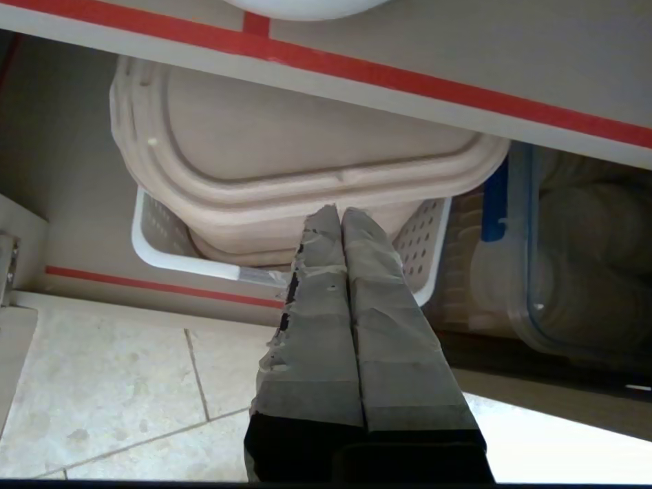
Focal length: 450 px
- Give the range difference of the white perforated basket at (x=153, y=239) relative to pixel (x=332, y=150). Report lengths in millimetres. Roughly is fine. Return JSON.
- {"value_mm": 92}
- In this picture, how far from the camera is pixel (x=87, y=201) (millimetres)? Roughly is fine. Return JSON.
- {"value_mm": 534}
- What's the depth to pixel (x=34, y=160) (millimetres)? Roughly is fine. Return JSON.
- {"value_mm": 533}
- i need the depth for pixel (x=64, y=120)
Report lengths in millimetres. Roughly is fine. Return JSON.
- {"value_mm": 551}
- Would pixel (x=270, y=80) be farther from the viewpoint than pixel (x=18, y=191)? Return JSON.
- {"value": false}
- How far is the white perforated basket at (x=153, y=239) away from pixel (x=332, y=150) (millimetres)? Roughly is fine. Return JSON.
- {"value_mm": 177}
- I need to know if pixel (x=111, y=153) is closer than 1300 mm to the camera. Return JSON.
- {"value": true}
